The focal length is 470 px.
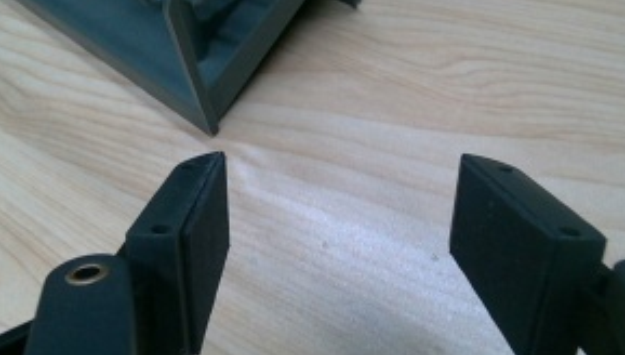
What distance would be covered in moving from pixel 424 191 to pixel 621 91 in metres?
0.084

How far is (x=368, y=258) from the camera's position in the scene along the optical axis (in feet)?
0.475

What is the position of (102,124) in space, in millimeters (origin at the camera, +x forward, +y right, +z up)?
(187, -85, 21)

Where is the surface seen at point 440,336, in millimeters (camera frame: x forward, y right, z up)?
(130, 35, -44)

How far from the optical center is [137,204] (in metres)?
0.164

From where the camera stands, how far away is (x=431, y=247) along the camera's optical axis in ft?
0.475

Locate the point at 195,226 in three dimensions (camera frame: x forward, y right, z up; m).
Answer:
(0.076, -0.019, -0.008)

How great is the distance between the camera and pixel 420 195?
0.155 m

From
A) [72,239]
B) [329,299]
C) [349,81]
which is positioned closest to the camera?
[329,299]

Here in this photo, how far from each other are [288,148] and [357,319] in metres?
0.066

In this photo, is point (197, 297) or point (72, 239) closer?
point (197, 297)

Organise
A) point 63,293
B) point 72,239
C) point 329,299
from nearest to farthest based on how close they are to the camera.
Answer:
point 63,293 < point 329,299 < point 72,239

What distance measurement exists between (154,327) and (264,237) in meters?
0.079

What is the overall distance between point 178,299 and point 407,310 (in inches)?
3.20

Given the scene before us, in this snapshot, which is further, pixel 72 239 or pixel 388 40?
pixel 388 40

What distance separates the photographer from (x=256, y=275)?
145mm

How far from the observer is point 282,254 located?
0.148 metres

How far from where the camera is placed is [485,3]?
0.205 metres

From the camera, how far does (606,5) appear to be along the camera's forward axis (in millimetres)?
197

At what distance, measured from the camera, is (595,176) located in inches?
6.01

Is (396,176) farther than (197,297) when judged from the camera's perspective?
Yes

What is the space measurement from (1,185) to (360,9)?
164 millimetres

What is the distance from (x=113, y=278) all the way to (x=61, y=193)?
124 millimetres
